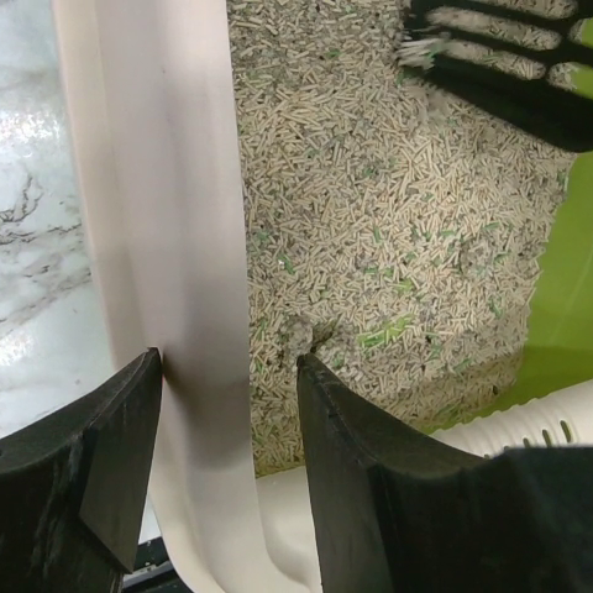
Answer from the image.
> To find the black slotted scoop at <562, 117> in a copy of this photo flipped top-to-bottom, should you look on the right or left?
Right.
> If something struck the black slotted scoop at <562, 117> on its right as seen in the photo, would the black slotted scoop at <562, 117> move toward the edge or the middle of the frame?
The middle.
